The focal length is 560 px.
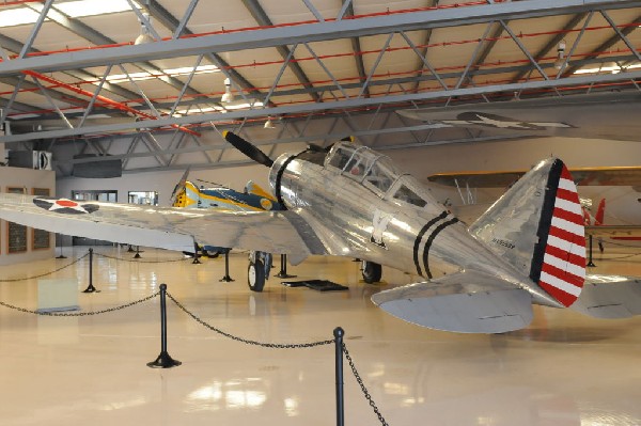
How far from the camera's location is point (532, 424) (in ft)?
12.1

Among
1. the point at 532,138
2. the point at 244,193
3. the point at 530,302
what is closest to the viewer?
the point at 530,302

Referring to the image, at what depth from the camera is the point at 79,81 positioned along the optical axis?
13961 mm

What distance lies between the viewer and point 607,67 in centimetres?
1631

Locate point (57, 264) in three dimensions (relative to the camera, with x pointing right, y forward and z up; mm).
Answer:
(-7330, 15516, -1427)

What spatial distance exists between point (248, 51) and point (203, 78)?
107 inches

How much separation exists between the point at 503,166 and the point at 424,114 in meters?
17.4

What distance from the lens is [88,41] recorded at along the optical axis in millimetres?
10250

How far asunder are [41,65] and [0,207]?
203 centimetres

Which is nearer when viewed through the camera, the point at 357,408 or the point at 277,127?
the point at 357,408

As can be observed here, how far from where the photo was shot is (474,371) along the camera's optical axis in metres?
4.86

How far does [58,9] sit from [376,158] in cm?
561

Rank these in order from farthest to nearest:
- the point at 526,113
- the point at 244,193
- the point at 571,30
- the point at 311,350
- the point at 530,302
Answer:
the point at 244,193, the point at 571,30, the point at 311,350, the point at 530,302, the point at 526,113

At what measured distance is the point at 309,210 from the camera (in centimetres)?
884

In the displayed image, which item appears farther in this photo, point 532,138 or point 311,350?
point 532,138

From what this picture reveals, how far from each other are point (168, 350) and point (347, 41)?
8125 millimetres

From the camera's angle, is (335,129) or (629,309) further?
(335,129)

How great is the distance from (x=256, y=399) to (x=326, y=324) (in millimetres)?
2936

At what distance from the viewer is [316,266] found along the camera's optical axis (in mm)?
14492

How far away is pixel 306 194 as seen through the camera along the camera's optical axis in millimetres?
8938

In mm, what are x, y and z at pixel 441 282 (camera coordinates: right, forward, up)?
(1044, 4801, -598)

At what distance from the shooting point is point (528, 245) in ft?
16.2

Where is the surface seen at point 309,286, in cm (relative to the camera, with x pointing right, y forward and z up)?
(-21, 1025, -136)
